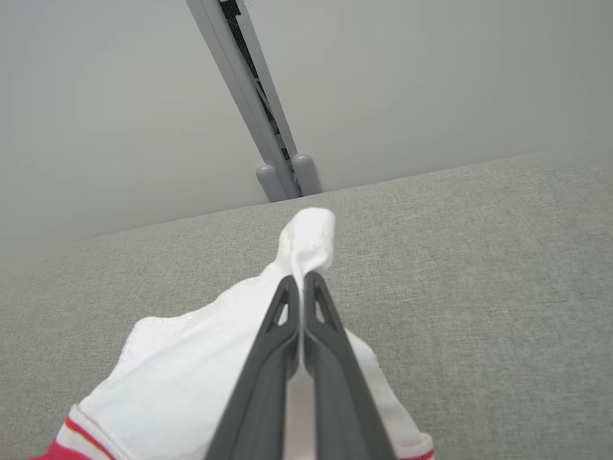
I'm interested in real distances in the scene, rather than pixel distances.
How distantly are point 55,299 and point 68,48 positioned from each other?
36.8 centimetres

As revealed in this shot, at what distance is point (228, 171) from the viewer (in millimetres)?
607

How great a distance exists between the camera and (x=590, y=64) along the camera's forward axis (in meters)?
0.430

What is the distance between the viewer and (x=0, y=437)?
22.2 cm

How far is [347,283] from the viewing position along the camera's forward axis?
0.750 ft

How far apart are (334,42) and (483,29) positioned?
0.618ft

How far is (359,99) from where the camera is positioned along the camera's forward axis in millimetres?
502

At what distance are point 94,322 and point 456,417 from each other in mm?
303

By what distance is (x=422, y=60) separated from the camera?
0.452 m

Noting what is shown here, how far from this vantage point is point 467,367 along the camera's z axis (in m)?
0.169

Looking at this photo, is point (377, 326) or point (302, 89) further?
point (302, 89)

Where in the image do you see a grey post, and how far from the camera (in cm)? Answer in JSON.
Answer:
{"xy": [265, 140], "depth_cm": 55.8}

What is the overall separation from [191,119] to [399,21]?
0.336 m

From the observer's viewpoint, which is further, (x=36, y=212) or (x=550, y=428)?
(x=36, y=212)

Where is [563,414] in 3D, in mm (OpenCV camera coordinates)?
(125, 90, 145)

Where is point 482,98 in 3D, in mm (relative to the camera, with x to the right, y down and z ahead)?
(258, -193, 480)

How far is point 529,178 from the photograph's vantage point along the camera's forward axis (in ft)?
0.852

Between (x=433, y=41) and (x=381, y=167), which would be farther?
(x=381, y=167)
